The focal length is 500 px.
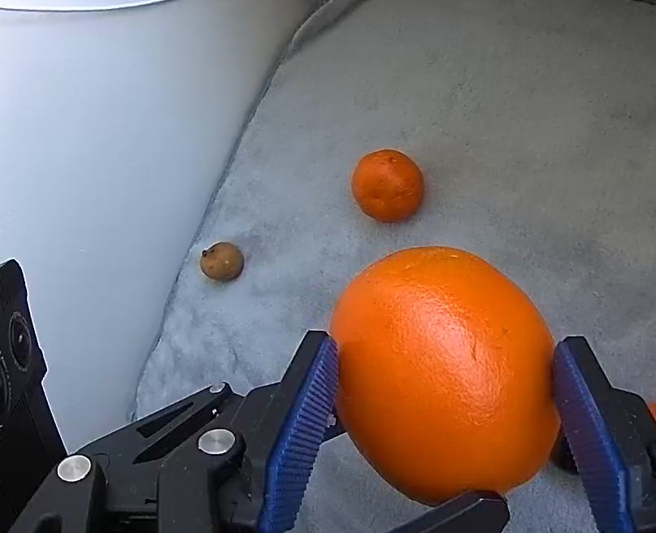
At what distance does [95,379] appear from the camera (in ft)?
1.373

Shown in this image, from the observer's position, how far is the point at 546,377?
0.366 ft

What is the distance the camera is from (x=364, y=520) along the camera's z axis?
0.240m

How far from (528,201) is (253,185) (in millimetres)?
213

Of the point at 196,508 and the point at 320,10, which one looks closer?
the point at 196,508

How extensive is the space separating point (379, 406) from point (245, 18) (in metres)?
0.331

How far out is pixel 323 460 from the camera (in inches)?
10.46

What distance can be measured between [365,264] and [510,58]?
0.136 metres

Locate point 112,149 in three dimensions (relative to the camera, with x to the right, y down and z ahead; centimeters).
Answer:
(-16.6, -8.2, 34.6)

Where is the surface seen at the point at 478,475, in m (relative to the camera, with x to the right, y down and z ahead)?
(0.033, 0.051, 0.109)

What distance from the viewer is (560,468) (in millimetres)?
180

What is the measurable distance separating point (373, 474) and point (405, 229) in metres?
0.129

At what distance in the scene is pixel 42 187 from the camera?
32.7 centimetres

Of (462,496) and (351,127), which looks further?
(351,127)

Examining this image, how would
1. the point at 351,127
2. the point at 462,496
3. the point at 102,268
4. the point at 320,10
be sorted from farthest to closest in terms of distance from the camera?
the point at 102,268, the point at 320,10, the point at 351,127, the point at 462,496

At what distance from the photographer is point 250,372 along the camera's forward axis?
1.052 feet

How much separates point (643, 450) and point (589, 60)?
202mm

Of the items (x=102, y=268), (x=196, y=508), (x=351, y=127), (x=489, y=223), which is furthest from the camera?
(x=102, y=268)

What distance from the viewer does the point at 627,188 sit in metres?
0.182

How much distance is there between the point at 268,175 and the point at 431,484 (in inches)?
10.87

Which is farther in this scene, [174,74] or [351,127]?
[174,74]

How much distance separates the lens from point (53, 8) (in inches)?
10.62

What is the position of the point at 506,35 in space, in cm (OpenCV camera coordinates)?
(9.3, -12.6, 23.8)
